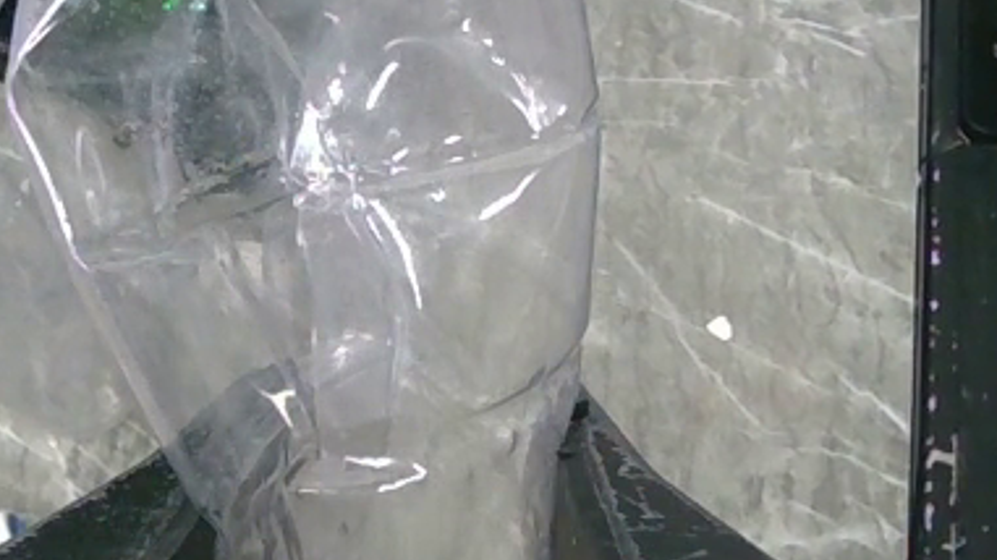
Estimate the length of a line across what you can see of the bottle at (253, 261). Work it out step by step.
True size ≈ 5.0 cm
Edges: (71, 261), (590, 261)
Size in the image = 590 − 71 = 519 px
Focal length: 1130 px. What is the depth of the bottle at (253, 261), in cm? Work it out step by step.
Depth = focal length × true size / size in the image = 1130 × 5.0 / 519 = 10.9 cm
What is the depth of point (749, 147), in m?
0.479
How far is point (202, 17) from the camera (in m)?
0.100
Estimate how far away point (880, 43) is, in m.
0.495
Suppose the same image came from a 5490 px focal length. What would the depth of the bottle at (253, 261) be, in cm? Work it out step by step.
Depth = focal length × true size / size in the image = 5490 × 5.0 / 519 = 52.9 cm
